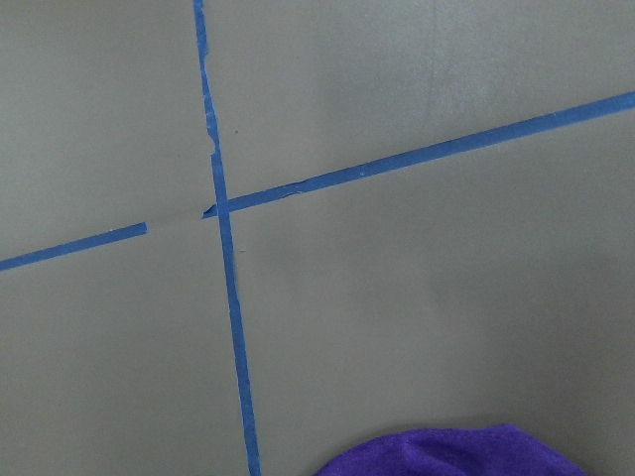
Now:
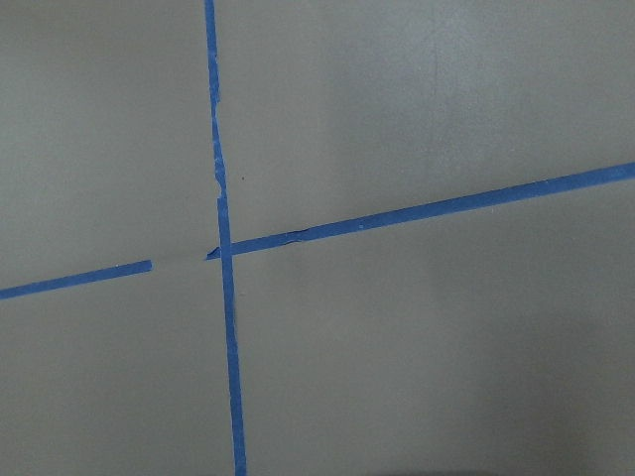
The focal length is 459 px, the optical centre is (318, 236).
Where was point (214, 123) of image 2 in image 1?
[204, 76]
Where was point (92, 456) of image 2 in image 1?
[97, 424]
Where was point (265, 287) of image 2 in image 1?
[265, 242]
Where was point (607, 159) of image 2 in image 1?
[618, 86]
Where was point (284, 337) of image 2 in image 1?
[287, 292]
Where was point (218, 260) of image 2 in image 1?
[215, 218]
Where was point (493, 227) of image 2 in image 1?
[500, 165]
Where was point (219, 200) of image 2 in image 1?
[213, 156]
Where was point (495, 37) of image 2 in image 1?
out of view
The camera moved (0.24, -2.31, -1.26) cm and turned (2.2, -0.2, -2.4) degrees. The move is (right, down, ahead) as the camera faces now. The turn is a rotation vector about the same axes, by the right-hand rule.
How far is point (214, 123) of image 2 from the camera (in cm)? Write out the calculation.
Same point in image 1: (204, 76)
Lens distortion: small
Without the rotation = (204, 76) rotated by (-2.2, 0.2, 2.4) degrees = (213, 91)
Parallax in y = 91 − 123 = -32 px
Pixels from centre = 91 − 236 = -145 px
Depth = (focal length × move down − pixels from centre × move ahead) / parallax = (459 × (-2.31) − (-145) × (-1.26)) / (-32) = (-1060.29 − 182.7) / (-32) = -1242.99 / (-32) = 38.8 cm
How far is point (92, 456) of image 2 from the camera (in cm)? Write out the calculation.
Same point in image 1: (97, 424)
Lens distortion: small
Without the rotation = (97, 424) rotated by (-2.2, 0.2, 2.4) degrees = (87, 435)
Parallax in y = 435 − 456 = -21 px
Pixels from centre = 435 − 236 = 199 px
Depth = (focal length × move down − pixels from centre × move ahead) / parallax = (459 × (-2.31) − 199 × (-1.26)) / (-21) = (-1060.29 − (-250.74)) / (-21) = -809.55 / (-21) = 38.5 cm
